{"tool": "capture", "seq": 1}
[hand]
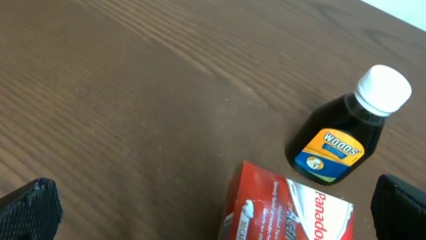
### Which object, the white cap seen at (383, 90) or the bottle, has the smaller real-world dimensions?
white cap

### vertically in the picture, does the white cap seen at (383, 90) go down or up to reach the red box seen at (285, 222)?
down

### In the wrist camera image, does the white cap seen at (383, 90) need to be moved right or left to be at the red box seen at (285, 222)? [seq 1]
left

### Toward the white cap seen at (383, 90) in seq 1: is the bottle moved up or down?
up

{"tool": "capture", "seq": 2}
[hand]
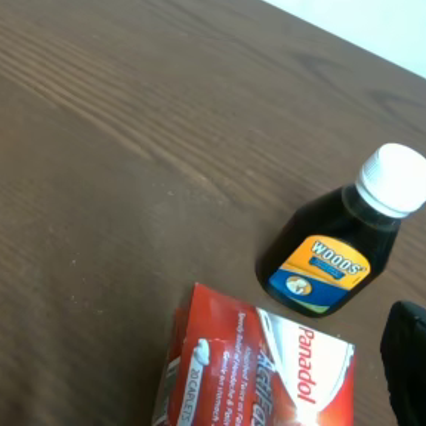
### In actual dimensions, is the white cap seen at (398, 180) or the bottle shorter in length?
white cap

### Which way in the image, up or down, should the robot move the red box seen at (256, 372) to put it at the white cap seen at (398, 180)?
up

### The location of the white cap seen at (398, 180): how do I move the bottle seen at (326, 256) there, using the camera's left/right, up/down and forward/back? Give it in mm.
right by 20, up by 40 and back by 34

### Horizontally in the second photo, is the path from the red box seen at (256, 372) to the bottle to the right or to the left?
right

